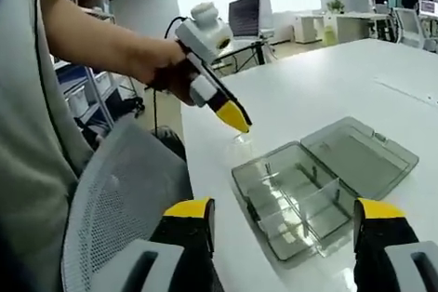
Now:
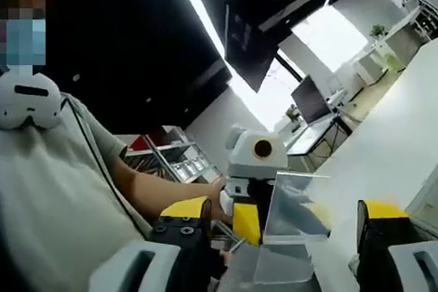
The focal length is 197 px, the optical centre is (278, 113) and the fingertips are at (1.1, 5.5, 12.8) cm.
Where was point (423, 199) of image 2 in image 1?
[322, 138]
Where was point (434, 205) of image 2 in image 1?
[331, 148]
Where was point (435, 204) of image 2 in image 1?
[332, 148]
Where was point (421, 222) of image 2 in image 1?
[318, 156]
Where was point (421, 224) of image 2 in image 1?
[318, 157]
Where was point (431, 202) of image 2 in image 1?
[328, 144]
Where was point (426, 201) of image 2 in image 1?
[324, 141]
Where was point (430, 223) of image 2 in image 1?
[324, 161]
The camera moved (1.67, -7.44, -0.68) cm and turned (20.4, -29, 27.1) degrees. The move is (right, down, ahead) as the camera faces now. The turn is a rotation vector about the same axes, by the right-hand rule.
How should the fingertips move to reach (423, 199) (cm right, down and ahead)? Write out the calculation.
Same point in image 1: (322, 138)
Lens distortion: too large to triangulate
Depth by eye ≈ 23.3 cm
Right of the camera ≈ 23.8 cm
Down from the camera ≈ 14.0 cm
From the fingertips = (right, down, depth) - fingertips = (23.8, 14.0, 23.3) - (1.1, 5.5, 12.8) = (22.7, 8.5, 10.5) cm
Between the fingers? no
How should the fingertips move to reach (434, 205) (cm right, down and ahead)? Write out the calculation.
Same point in image 1: (331, 148)
Lens distortion: too large to triangulate
Depth by eye ≈ 20.6 cm
Right of the camera ≈ 24.2 cm
Down from the camera ≈ 14.1 cm
From the fingertips = (right, down, depth) - fingertips = (24.2, 14.1, 20.6) - (1.1, 5.5, 12.8) = (23.1, 8.6, 7.8) cm
Between the fingers? no
